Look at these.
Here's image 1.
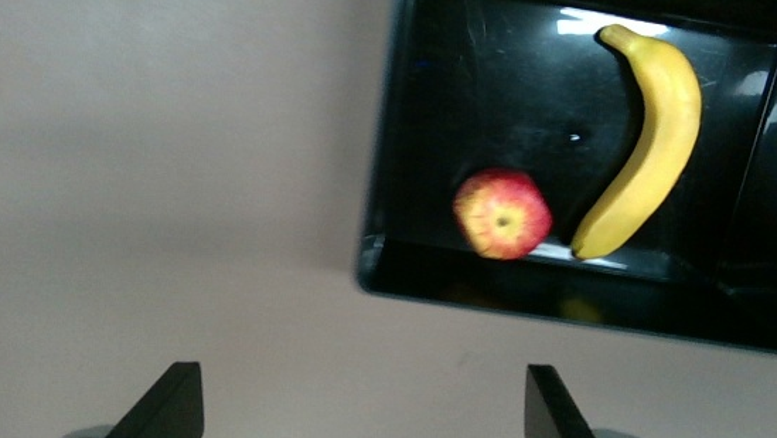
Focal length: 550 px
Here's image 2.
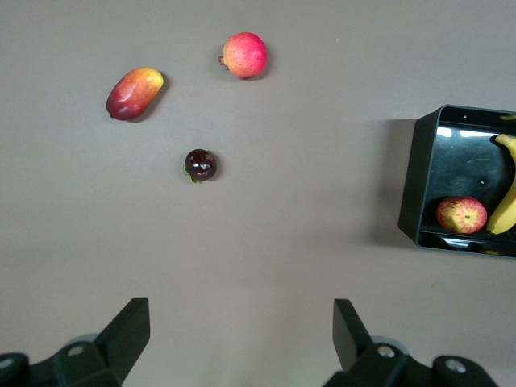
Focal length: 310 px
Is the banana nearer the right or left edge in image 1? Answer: Right
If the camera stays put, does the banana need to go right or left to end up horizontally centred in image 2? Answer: Left
